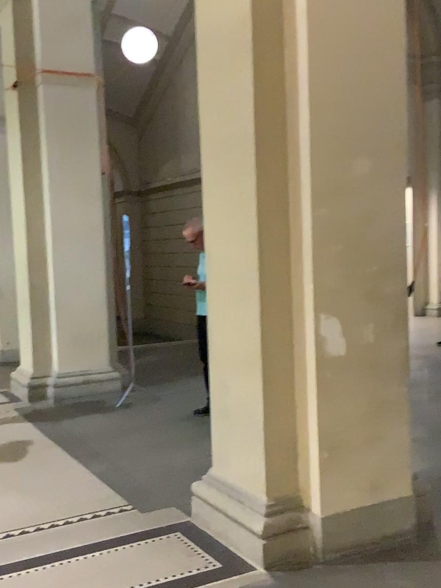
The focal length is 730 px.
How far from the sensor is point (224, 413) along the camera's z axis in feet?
12.2

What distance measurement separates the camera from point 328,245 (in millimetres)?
3407

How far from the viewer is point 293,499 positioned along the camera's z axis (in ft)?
11.7

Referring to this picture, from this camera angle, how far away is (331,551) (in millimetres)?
3452

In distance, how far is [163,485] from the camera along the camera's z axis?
452cm

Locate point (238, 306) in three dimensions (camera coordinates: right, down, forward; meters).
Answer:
(0.09, 0.06, 3.57)

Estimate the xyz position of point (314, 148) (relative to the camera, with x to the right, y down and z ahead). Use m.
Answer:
(0.43, -0.67, 3.36)

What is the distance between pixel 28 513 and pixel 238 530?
1.27 m

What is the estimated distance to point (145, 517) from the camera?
13.2 ft

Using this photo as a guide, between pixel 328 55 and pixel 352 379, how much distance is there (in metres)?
1.50

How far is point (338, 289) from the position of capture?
344cm

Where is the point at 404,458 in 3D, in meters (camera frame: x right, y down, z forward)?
(0.92, 0.82, 3.68)

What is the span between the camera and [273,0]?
132 inches

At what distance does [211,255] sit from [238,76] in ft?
2.90

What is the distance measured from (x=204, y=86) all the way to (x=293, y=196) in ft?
2.56

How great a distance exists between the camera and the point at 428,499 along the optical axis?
4.09m
